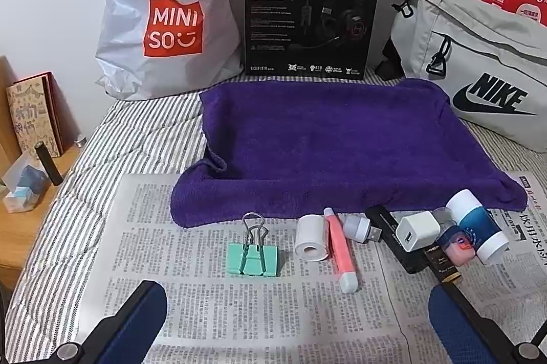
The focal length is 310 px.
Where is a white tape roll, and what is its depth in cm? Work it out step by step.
Location: (311, 238)
Endpoints: (311, 214), (311, 261)
Size in the image = 261 - 214 = 47 px
Physical size: about 4.1 cm
Depth = focal length * physical size / size in the image = 310 * 4.1 / 47 = 27.0 cm
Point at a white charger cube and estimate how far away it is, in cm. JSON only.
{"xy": [417, 230], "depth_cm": 25.3}
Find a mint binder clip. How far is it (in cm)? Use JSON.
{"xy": [253, 256], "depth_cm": 25.6}
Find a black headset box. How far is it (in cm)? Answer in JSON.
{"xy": [311, 13], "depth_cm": 43.6}
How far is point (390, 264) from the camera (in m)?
0.272
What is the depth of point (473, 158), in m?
0.354
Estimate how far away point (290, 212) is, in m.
0.299
